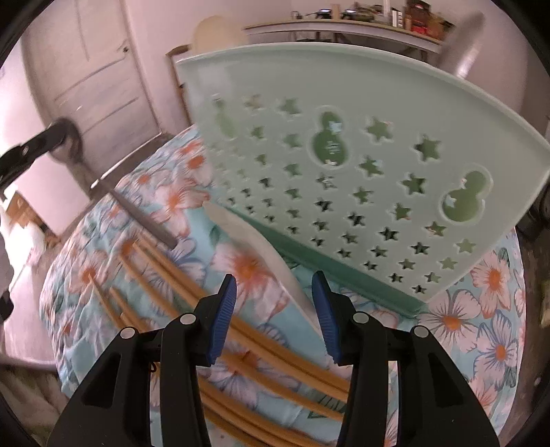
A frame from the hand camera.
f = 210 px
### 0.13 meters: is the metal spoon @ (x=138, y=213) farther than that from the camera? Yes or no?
Yes

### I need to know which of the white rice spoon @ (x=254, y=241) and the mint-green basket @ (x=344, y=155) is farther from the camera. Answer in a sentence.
Of the white rice spoon @ (x=254, y=241) and the mint-green basket @ (x=344, y=155), the one with the larger depth is the white rice spoon.

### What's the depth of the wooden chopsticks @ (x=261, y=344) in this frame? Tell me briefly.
The depth of the wooden chopsticks @ (x=261, y=344) is 0.122 meters.

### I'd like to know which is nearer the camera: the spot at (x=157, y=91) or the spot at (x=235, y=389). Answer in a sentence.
The nearer to the camera, of the spot at (x=157, y=91) and the spot at (x=235, y=389), is the spot at (x=235, y=389).

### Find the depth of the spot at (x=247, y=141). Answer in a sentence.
In this image, the depth of the spot at (x=247, y=141) is roughly 0.116 meters.

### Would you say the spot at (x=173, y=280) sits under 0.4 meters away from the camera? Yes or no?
Yes

